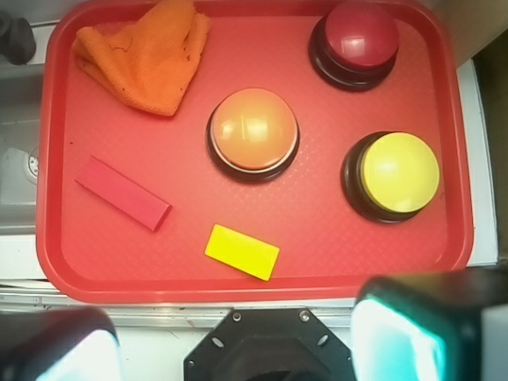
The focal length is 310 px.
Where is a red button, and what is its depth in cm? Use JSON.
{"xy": [354, 43], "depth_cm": 31.1}
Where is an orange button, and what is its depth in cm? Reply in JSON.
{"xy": [253, 131], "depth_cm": 30.1}
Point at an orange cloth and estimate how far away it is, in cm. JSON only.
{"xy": [146, 51], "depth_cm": 31.6}
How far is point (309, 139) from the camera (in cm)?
33.1
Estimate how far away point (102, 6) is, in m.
0.319
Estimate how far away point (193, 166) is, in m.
0.327
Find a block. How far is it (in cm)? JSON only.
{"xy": [123, 192], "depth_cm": 31.6}
